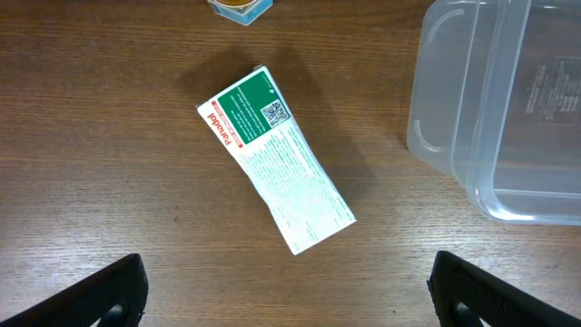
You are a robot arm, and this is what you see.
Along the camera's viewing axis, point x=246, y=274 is 242 mm out.
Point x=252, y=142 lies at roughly 188 mm from the camera.
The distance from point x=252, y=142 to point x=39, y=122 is 157 mm.
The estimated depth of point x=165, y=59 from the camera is 203 mm.
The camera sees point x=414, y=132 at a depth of 224 mm.
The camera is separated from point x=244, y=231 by 234 mm.
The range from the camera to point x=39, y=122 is 207 mm.
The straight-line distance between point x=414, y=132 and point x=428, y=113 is 18 mm.
